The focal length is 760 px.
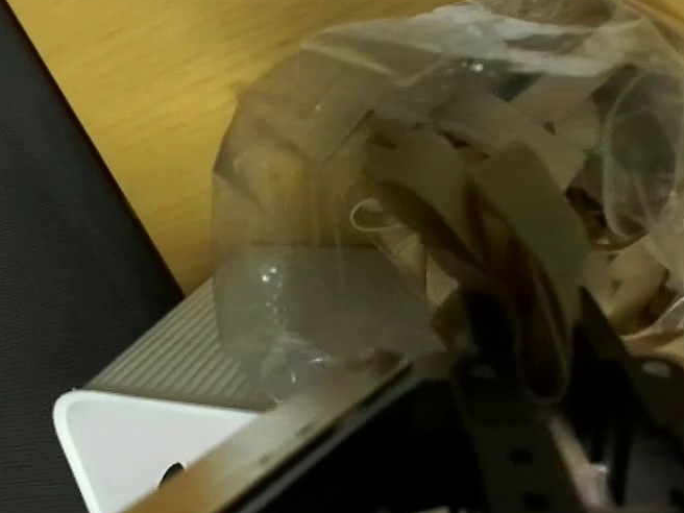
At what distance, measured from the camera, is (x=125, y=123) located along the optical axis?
47.6cm

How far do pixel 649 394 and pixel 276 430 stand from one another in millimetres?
56

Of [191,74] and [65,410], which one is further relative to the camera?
[191,74]

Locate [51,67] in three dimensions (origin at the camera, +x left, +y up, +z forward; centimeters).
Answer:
(17.3, 11.4, 47.4)

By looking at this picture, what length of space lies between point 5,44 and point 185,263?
169mm

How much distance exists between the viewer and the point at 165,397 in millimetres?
335

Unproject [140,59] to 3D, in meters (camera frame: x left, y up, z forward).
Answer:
(0.114, 0.112, 0.446)

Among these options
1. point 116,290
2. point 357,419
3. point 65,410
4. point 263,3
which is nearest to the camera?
point 357,419

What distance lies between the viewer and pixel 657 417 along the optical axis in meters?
0.106

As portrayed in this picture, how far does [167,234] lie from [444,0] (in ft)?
0.811

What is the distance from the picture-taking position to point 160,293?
54.7 cm

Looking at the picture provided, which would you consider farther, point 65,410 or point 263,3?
point 263,3

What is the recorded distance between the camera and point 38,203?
0.496 metres

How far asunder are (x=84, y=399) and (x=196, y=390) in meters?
0.058

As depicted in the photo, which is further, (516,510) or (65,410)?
(65,410)

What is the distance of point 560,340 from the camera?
138mm

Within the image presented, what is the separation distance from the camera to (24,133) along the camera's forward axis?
1.609ft

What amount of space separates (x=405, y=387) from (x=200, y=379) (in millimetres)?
239

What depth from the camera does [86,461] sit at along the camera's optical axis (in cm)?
37.9

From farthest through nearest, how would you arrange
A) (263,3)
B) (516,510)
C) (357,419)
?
(263,3) → (357,419) → (516,510)

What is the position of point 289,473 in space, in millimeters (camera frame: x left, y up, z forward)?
(7, -28, 98)

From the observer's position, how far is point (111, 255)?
0.527m

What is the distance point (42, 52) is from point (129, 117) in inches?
2.50
